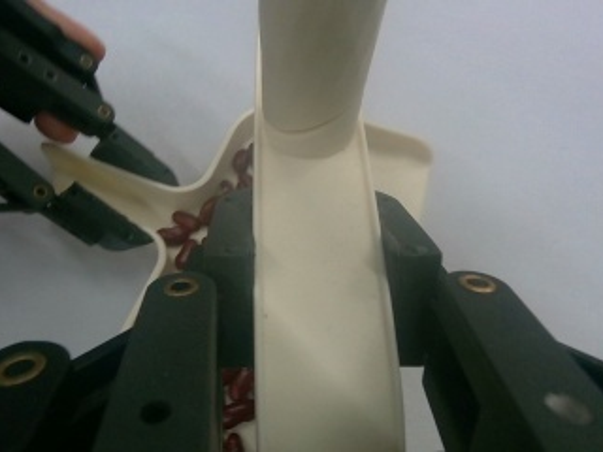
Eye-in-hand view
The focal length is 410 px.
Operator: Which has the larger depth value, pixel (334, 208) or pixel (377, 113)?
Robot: Pixel (377, 113)
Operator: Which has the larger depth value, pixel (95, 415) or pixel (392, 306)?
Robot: Pixel (392, 306)
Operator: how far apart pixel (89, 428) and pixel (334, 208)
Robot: ~6.1 centimetres
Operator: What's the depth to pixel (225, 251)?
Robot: ~8.0 centimetres
